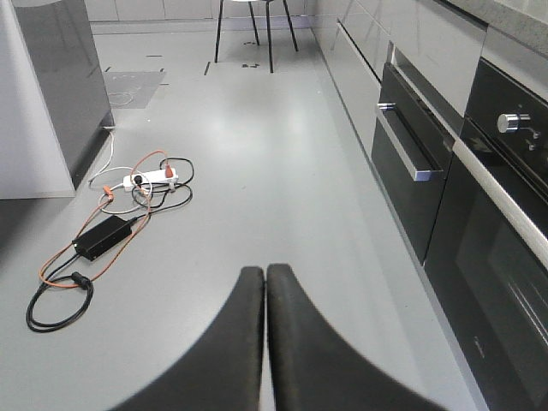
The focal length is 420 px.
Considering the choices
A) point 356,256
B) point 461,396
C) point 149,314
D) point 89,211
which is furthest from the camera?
point 89,211

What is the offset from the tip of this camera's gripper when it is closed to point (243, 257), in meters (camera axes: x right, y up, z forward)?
(-0.066, -0.200, 1.280)

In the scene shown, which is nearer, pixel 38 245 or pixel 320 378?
pixel 320 378

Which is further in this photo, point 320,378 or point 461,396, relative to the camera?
point 461,396

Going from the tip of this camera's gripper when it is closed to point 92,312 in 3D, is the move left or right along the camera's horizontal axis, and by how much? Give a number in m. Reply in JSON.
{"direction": "left", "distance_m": 0.491}

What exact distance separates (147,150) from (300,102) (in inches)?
36.82

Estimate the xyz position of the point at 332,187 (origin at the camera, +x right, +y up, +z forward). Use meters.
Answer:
(0.282, 0.000, 1.722)

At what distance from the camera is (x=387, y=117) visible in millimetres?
1365

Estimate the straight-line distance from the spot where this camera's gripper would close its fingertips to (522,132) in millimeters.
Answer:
743

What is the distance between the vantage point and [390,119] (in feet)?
4.450

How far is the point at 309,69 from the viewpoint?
2.879 m

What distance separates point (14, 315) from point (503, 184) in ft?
4.216

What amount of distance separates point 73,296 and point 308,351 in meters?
1.362

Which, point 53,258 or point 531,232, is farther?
point 53,258

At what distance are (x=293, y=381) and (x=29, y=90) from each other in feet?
5.400

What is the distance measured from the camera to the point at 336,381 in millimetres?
65

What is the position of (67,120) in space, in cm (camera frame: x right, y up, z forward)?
(-77.7, 26.8, 168.6)

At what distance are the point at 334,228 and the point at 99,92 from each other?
131.3cm

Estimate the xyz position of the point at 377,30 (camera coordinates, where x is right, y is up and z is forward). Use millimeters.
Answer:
(422, 586, 1579)

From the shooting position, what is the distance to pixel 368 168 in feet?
6.034

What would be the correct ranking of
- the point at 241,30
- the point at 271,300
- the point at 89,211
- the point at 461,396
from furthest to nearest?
1. the point at 241,30
2. the point at 89,211
3. the point at 461,396
4. the point at 271,300

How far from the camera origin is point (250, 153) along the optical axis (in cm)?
197.3

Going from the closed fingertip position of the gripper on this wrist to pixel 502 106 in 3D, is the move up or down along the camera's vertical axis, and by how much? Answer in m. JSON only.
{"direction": "up", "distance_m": 0.177}

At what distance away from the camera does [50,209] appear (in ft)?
5.380

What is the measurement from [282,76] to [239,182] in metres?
1.260

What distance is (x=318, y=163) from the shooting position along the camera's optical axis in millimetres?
1886

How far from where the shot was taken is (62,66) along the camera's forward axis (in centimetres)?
164.5
